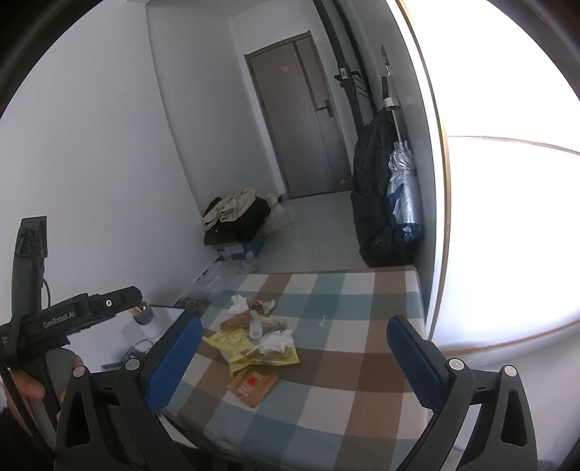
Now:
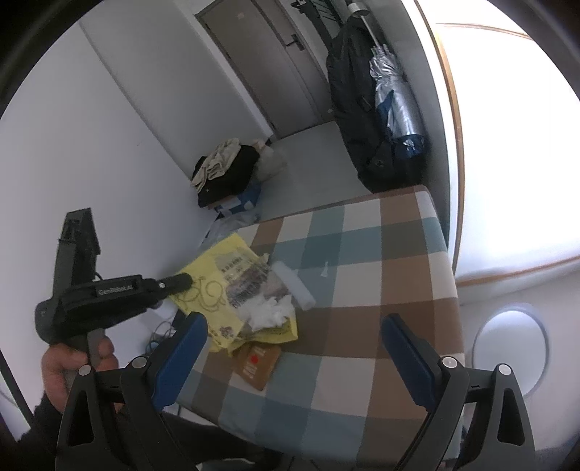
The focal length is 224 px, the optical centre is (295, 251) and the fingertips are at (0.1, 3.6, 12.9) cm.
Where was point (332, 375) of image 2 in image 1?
[319, 400]
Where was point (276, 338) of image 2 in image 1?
[278, 362]
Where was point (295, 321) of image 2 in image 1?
[296, 350]
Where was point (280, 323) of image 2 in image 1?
[283, 350]
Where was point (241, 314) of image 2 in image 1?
[254, 340]
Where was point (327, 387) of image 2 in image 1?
[314, 410]
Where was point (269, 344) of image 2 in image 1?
[271, 367]
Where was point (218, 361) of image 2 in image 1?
[215, 379]
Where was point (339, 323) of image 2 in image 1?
[329, 363]
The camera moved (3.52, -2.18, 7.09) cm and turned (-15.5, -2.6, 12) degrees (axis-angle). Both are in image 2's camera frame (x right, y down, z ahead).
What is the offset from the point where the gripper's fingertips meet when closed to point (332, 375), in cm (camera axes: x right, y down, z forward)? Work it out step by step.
In image 1: (319, 400)
Lens distortion: too large to triangulate
Estimated depth: about 21.3 cm
Right of the camera: about 3.9 cm
Down from the camera: about 13.4 cm
Offset = (right, down, depth) - fingertips = (3.9, 13.4, 21.3) - (0.1, 3.6, 12.9) = (3.8, 9.8, 8.4) cm
If I closed now, would that point be between the fingertips? no
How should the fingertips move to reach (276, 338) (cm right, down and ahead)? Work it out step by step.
In image 1: (278, 362)
Lens distortion: too large to triangulate
Estimated depth: about 26.3 cm
Right of the camera: about -2.4 cm
Down from the camera: about 10.9 cm
Offset = (right, down, depth) - fingertips = (-2.4, 10.9, 26.3) - (0.1, 3.6, 12.9) = (-2.5, 7.3, 13.4) cm
If I closed now, would that point be between the fingertips? no
